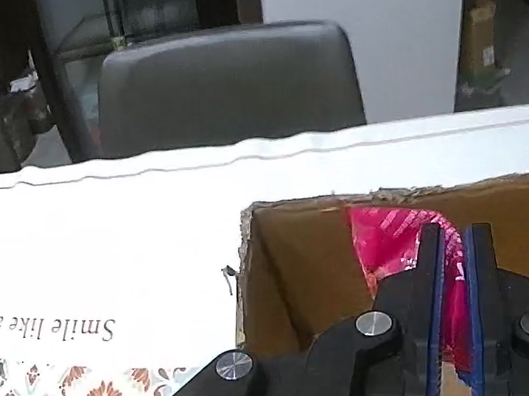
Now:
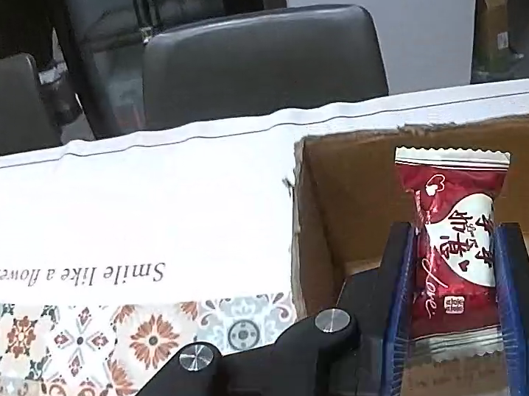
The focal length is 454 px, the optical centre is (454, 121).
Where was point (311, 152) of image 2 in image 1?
[262, 220]
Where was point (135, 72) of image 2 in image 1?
[108, 84]
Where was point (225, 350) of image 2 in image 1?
out of view
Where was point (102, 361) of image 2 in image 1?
out of view
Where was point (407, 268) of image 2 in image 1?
on the gripper
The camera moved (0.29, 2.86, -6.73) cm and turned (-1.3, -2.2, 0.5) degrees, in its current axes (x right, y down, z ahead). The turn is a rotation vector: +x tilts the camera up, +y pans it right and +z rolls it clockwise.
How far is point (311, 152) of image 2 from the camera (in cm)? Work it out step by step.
Match in image 1: (262, 220)
Lens distortion: too large to triangulate
Depth: about 30.3 cm
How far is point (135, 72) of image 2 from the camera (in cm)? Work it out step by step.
Match in image 1: (108, 84)
Lens distortion: too large to triangulate
Depth: about 130.5 cm
